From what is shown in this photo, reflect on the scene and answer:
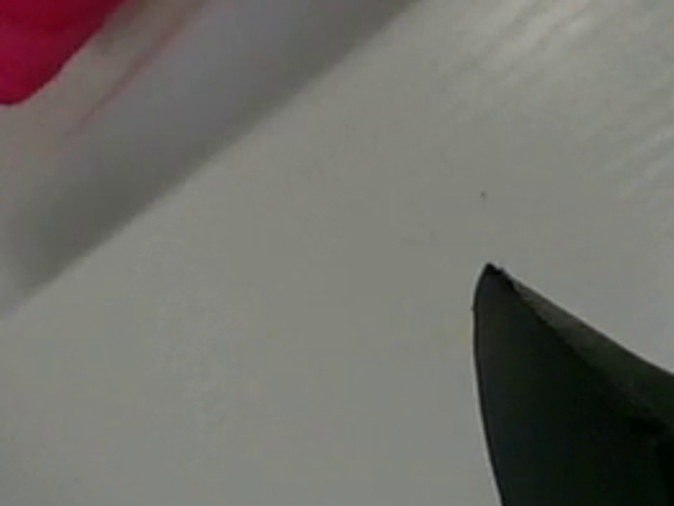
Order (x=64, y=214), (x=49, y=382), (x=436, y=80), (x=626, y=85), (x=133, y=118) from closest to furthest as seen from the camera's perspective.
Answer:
(x=626, y=85) < (x=436, y=80) < (x=133, y=118) < (x=64, y=214) < (x=49, y=382)

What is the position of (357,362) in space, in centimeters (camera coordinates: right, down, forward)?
(0.5, 3.0, 28.4)

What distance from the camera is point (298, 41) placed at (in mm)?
230

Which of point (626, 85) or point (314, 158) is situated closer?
point (626, 85)

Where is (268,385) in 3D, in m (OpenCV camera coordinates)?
(-0.022, 0.041, 0.319)

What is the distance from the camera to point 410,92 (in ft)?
0.720

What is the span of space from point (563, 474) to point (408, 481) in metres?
0.192

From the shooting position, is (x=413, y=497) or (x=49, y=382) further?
(x=49, y=382)

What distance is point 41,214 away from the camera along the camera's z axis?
35.0 centimetres

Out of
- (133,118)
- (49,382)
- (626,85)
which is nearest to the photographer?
(626,85)

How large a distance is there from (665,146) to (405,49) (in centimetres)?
5.7

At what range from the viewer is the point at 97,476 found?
44.4cm

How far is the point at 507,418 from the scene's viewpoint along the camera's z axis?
5.42 inches

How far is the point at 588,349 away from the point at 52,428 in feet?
1.229

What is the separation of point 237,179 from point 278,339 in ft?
0.180

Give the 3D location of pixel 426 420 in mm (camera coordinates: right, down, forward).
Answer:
(24, 45, 280)

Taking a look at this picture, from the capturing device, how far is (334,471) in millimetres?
323

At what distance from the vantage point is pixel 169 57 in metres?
0.261

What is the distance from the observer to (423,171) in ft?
0.755

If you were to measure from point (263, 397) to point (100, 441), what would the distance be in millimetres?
128

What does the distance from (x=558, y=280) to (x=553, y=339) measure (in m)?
0.109

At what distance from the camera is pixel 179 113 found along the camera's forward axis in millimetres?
272

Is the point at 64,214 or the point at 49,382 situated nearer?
the point at 64,214
